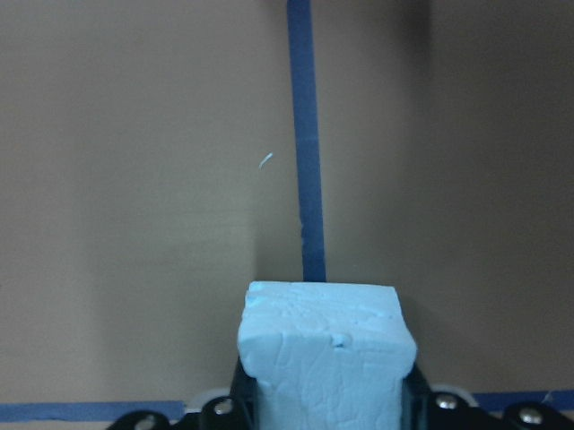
Q1. what's the real distance the surface at (368, 296) to the surface at (303, 228)
A1. Best guess: 4.0 centimeters.

Q2. Estimate the distance that separates the surface at (97, 321) and the surface at (103, 16).
A2. Close to 13.4 centimeters.

Q3. How far away from the viewer does the surface at (30, 374) sit?
A3. The depth is 19.8 centimeters.

Q4. I'd like the distance from the camera to the surface at (368, 296).
A4. Maybe 16.2 centimeters.

Q5. Would you say the surface at (303, 228) sits under 29 centimeters away from the camera? Write 1 for yes and 0 for no.
A5. 1

